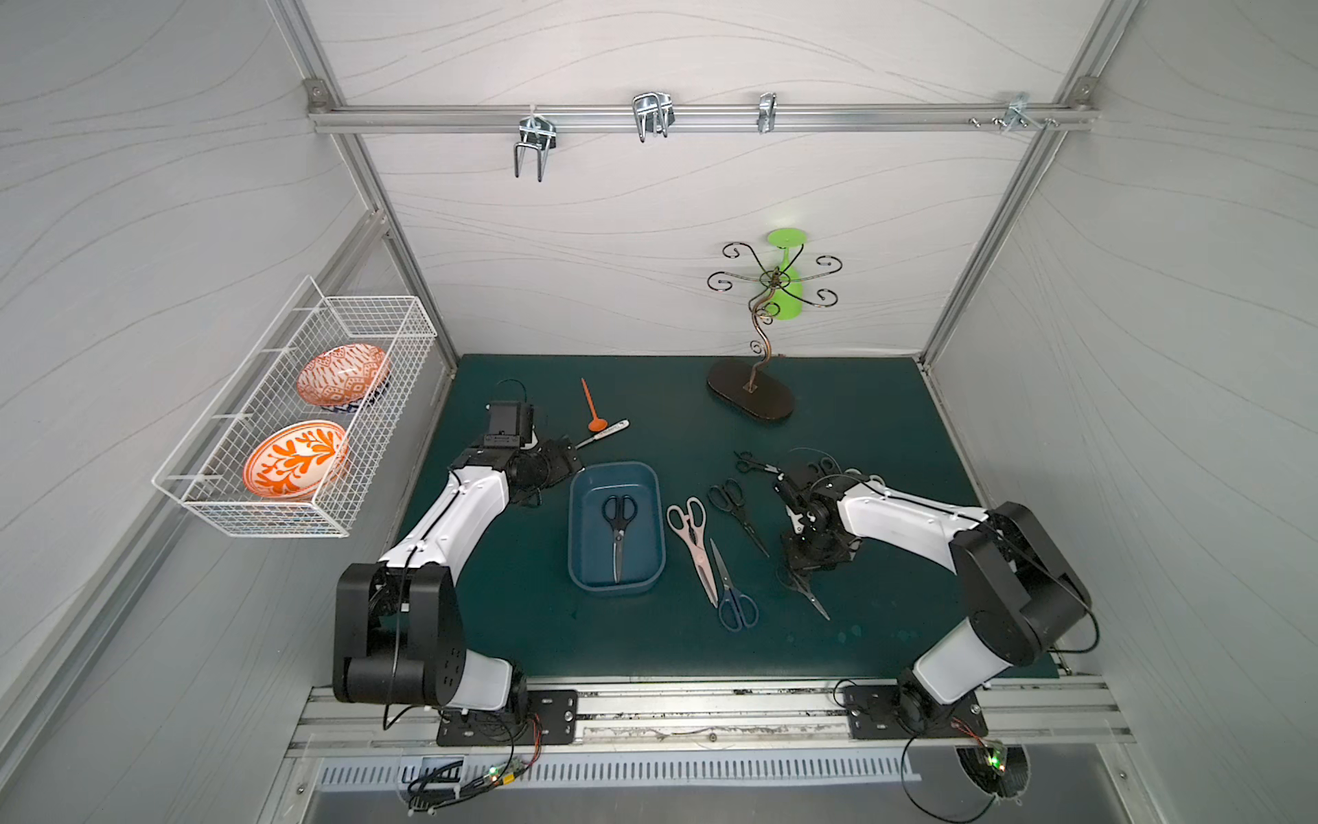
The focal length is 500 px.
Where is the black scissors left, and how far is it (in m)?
(618, 512), 0.959 m
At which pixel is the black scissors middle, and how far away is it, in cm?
(727, 498), 98.6 cm
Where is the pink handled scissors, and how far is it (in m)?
(688, 520), 0.957 m
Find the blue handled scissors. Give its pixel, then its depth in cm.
(738, 609), 84.9 cm
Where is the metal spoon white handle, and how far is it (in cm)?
(618, 427), 109.6 cm
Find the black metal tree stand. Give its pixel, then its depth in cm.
(758, 391), 115.1 cm
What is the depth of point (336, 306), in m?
0.78
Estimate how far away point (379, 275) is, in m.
0.98
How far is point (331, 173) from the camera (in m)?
0.84
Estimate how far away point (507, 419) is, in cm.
70.3
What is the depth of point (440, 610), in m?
0.43
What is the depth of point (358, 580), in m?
0.44
